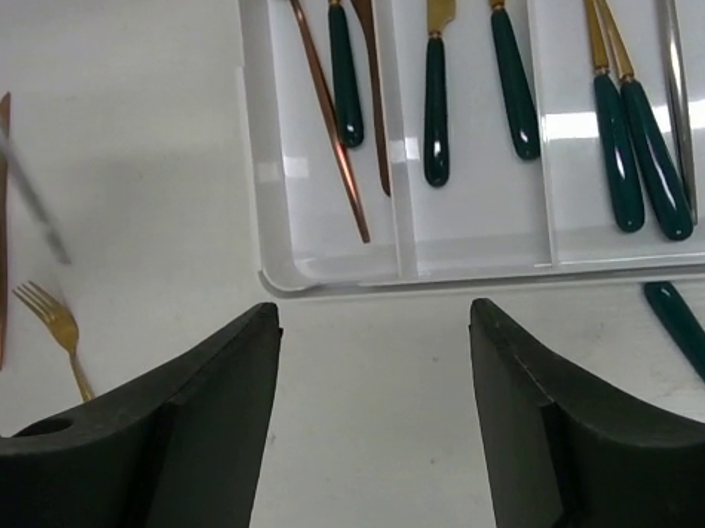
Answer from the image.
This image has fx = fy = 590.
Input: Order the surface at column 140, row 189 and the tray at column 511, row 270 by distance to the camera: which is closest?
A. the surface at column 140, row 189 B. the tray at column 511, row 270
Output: B.
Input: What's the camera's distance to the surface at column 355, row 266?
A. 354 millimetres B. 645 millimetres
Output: A.
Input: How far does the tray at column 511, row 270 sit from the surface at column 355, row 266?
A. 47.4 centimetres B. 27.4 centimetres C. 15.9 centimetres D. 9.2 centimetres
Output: D.
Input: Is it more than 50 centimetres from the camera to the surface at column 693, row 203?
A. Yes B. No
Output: B.
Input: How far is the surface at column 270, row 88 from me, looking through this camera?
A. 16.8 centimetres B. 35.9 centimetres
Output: B.
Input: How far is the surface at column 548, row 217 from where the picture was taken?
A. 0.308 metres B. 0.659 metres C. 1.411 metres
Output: A.
